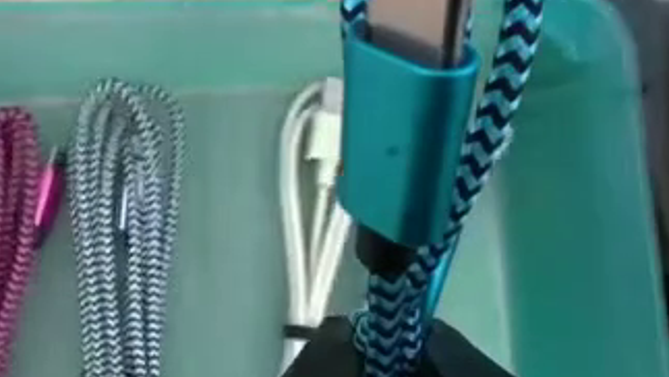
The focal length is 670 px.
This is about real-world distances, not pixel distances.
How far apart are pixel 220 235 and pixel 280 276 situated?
0.024 metres

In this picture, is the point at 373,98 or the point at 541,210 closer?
the point at 373,98

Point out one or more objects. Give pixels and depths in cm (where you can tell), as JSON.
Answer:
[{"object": "green tray", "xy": [208, 42], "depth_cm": 18.6}, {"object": "teal braided cable", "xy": [419, 218]}]

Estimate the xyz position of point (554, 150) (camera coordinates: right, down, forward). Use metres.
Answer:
(0.073, -0.013, 0.227)

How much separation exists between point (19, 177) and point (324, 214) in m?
0.090

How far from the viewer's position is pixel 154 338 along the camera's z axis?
18.6 centimetres

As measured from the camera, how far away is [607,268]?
0.217m

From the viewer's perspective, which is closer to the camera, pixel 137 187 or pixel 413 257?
pixel 413 257

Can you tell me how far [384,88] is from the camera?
7.1 centimetres

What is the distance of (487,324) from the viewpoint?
244mm

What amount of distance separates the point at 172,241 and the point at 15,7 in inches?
3.30

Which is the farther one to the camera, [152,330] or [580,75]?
[580,75]

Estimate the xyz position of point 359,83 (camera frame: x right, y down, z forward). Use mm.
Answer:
(3, -11, 73)

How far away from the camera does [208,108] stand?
0.214 meters

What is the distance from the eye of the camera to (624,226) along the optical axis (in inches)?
8.24

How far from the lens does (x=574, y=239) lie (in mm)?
226

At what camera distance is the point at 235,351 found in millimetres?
210
